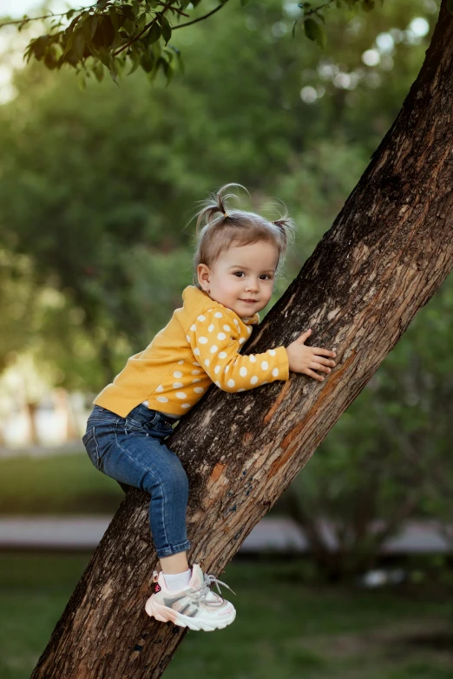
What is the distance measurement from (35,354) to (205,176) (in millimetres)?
10745

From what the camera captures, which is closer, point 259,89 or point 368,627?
point 368,627

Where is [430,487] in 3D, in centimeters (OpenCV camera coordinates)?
(191, 139, 819)

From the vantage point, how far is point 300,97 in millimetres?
19234

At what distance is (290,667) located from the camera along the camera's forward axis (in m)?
8.90

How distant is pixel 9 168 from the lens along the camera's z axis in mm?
16984

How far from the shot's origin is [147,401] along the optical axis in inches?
111

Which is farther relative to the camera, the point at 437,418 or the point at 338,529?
the point at 338,529

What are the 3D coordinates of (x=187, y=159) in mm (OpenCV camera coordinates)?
(-762, -3562, 17281)

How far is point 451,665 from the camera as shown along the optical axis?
891cm

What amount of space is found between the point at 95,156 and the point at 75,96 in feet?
4.13

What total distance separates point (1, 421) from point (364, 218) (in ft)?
123

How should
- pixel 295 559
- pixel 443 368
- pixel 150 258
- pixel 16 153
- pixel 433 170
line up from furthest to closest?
1. pixel 16 153
2. pixel 295 559
3. pixel 150 258
4. pixel 443 368
5. pixel 433 170

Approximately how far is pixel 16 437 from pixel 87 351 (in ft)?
57.2

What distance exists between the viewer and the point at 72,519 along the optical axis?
1898cm

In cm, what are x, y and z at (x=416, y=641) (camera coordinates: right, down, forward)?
(214, 339, 982)

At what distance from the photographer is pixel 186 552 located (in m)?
2.54

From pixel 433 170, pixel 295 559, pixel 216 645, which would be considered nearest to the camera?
pixel 433 170

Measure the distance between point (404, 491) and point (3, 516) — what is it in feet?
43.1

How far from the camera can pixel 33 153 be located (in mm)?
17172

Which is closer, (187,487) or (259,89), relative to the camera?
(187,487)

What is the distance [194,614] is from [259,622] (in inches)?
335

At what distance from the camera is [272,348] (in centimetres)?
261
